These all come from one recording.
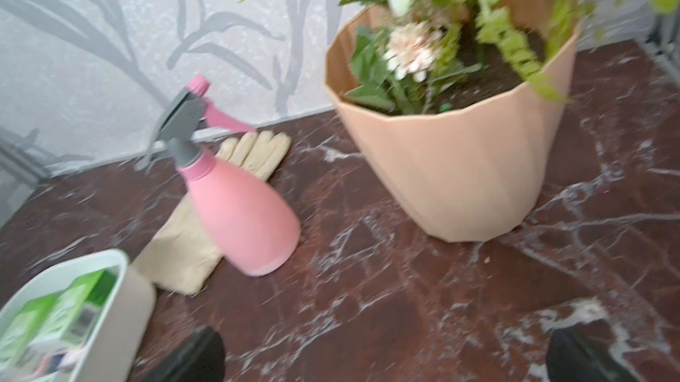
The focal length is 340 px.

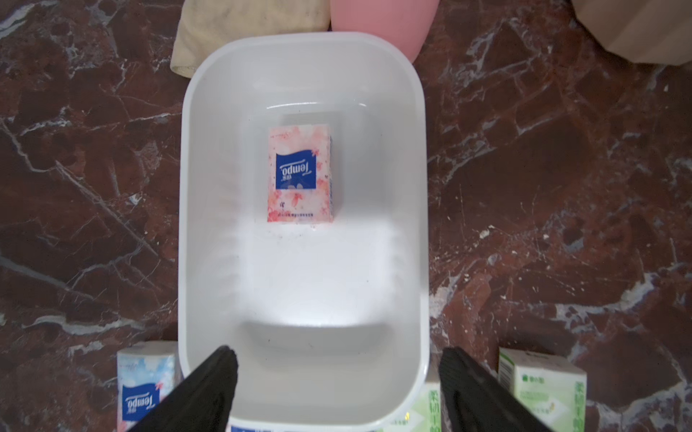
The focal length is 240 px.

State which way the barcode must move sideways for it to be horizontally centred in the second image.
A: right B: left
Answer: B
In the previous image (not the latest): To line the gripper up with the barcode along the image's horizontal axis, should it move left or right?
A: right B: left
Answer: B
